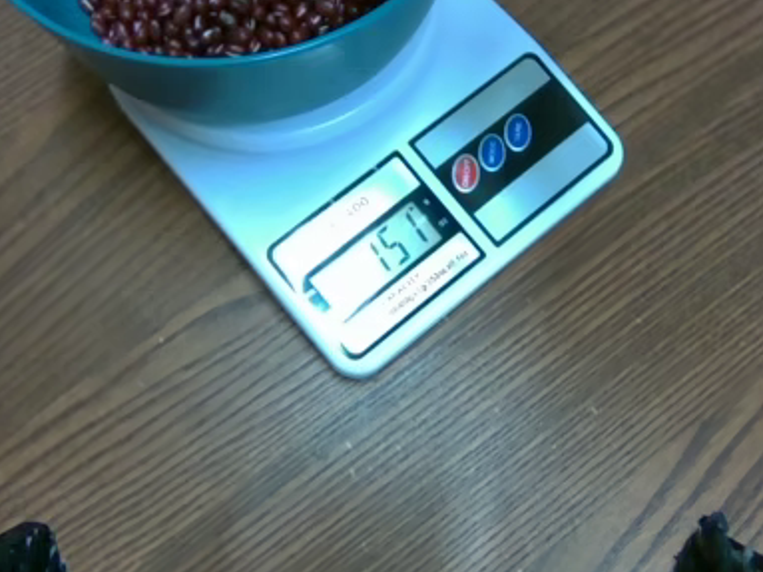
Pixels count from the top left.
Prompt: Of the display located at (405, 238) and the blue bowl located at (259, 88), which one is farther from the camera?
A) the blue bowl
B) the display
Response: B)

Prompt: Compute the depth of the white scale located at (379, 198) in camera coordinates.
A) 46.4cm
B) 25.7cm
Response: B)

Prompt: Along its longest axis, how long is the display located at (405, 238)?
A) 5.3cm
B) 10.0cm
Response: A)

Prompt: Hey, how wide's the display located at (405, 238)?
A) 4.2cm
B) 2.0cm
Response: B)

